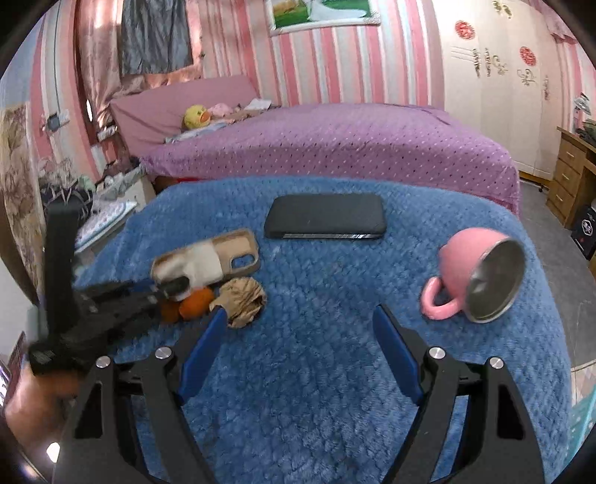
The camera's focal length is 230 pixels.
The black phone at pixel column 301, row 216 stays put; if you carried the pink mug there, would you move it right or left across the image? left
With respect to the camera, is the black phone moved farther or closer when it's brought to the pink mug? closer
